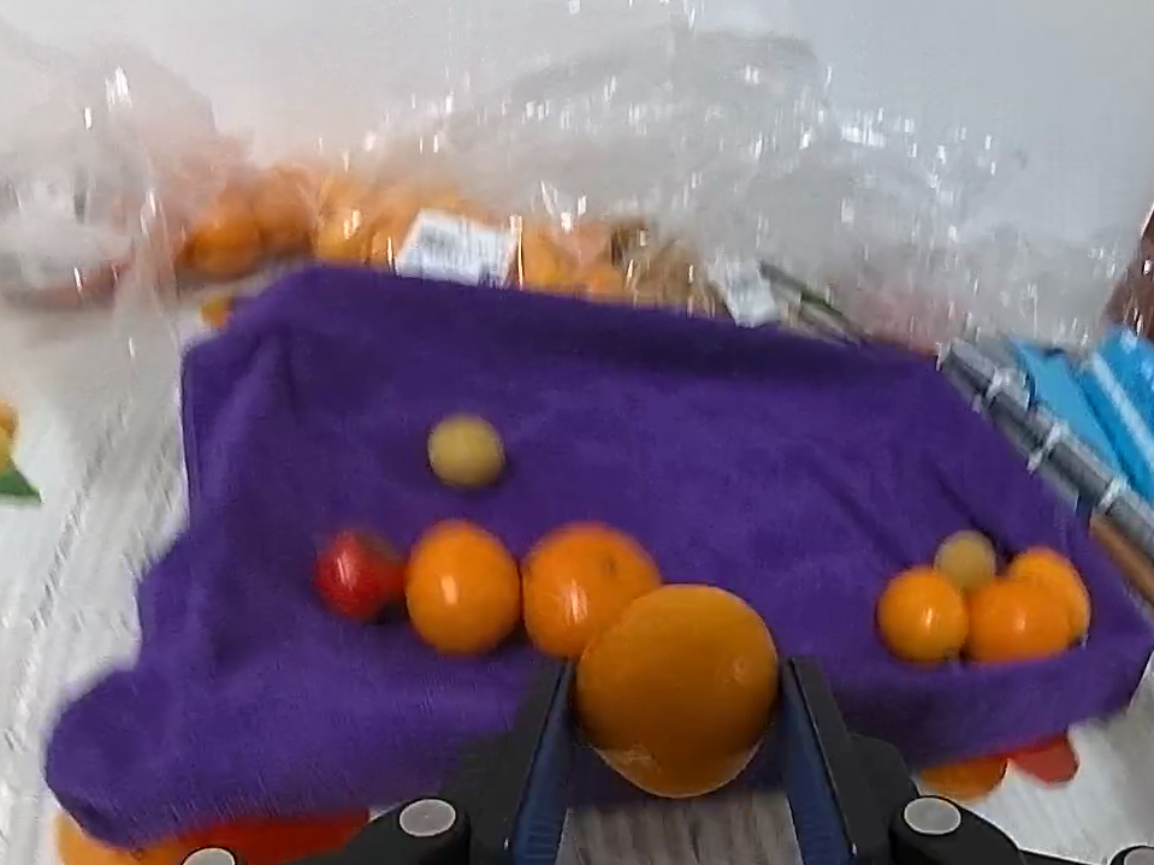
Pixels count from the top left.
(1) Using the purple towel seen at [785, 470] as the baseline, is the orange seen at [678, 682] closer to the camera or farther from it?
A: closer B: farther
Solution: A: closer
(2) which way must the purple towel seen at [785, 470] travel sideways to end up centred in the photo?
A: left B: right
Solution: A: left
(3) To put the orange seen at [678, 682] at the purple towel seen at [785, 470], which way in the frame must it move? Pick up or down.
A: down B: up
Solution: B: up
(4) If the fingers spread to 8 centimeters, is the orange seen at [678, 682] narrow enough for them?
A: Yes B: No
Solution: A: Yes
